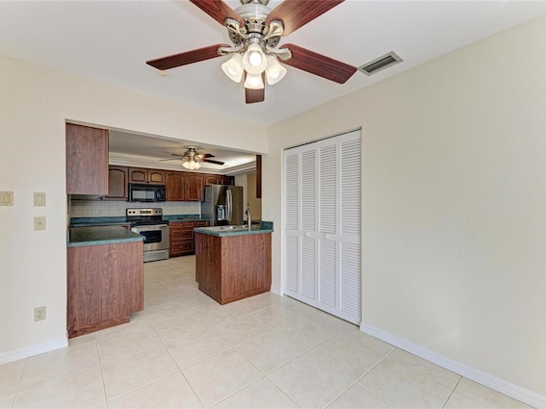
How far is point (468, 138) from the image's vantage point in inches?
70.3

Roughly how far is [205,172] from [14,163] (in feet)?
15.3

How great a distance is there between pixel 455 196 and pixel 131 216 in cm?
604

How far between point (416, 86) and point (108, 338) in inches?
140

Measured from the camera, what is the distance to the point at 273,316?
2.76 meters

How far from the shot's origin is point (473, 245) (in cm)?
177

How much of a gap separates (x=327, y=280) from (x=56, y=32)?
318 centimetres

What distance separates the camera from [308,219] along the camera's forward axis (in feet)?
10.1

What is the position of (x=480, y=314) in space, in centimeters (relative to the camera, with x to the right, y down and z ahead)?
(146, 78, 173)

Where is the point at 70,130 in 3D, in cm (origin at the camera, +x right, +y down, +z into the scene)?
(-189, -69, 229)

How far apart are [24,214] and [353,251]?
2978 millimetres

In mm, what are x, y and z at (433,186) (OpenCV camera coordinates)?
(1289, -146, 1965)

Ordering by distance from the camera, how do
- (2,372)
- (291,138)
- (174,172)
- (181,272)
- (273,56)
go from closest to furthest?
(273,56) < (2,372) < (291,138) < (181,272) < (174,172)

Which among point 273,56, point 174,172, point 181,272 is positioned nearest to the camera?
point 273,56

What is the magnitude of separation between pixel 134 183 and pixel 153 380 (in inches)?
186

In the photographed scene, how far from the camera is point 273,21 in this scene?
1178mm

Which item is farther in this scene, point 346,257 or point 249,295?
point 249,295

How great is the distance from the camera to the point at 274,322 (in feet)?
8.53

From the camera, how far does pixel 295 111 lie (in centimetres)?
306

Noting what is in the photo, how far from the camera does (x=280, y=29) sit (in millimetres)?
1226

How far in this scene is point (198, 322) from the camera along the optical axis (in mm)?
2592

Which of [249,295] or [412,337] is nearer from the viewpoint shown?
[412,337]

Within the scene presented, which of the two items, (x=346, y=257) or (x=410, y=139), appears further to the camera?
(x=346, y=257)
